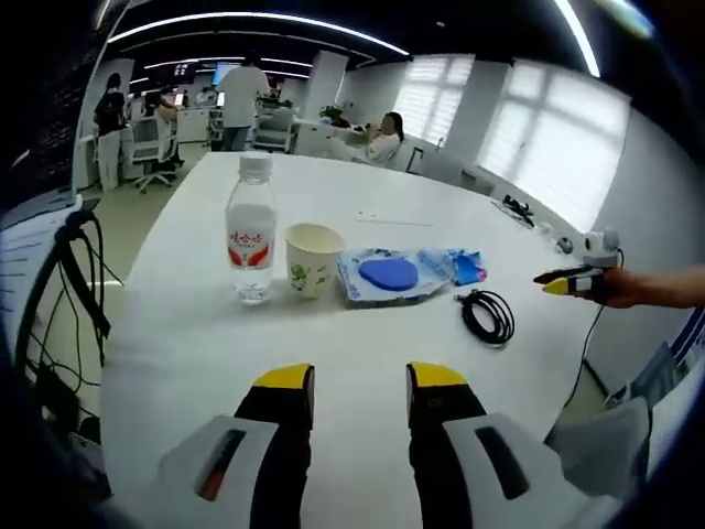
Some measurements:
Along the viewing direction, how far away is the point at (x=368, y=73)? No need to be exact. About 16 feet.
what depth is the point at (x=377, y=138) at
No need to be exact. About 7 feet.
Tell me the depth offset from the point at (x=539, y=260) to the point at (x=197, y=111). No need to be exact. About 7 feet.
Which one is farther, camera-wise: the point at (x=290, y=370) or the point at (x=494, y=162)? The point at (x=494, y=162).
Work out how far the point at (x=523, y=339) is from the camera's viewpoint. No need to be exact. About 1 foot.
Straight-line distance, the point at (x=377, y=138) to the point at (x=368, y=73)? No need to be exact. About 16 feet.
If you stretched a string from the point at (x=290, y=370) straight to the point at (x=539, y=260), how long would it be? No need to be exact. About 3 feet.
